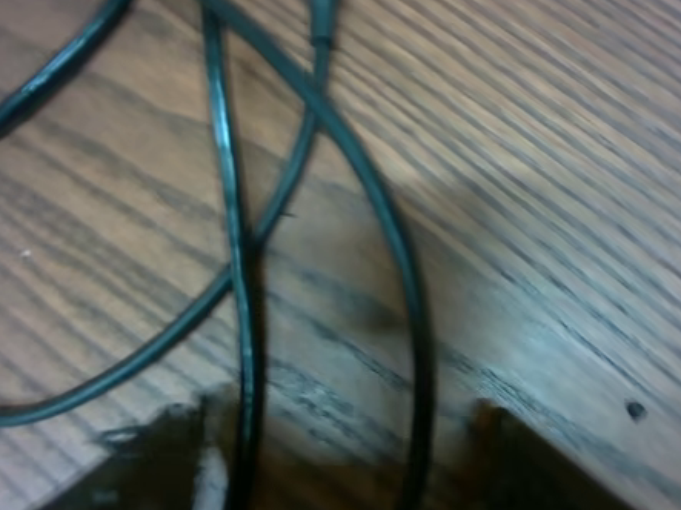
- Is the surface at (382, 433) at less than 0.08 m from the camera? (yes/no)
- no
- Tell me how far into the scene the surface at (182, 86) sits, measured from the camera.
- 0.120 m
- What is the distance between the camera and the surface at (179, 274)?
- 0.113 m
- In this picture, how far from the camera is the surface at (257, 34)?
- 0.115 m
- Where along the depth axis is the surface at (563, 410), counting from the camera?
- 0.098 m
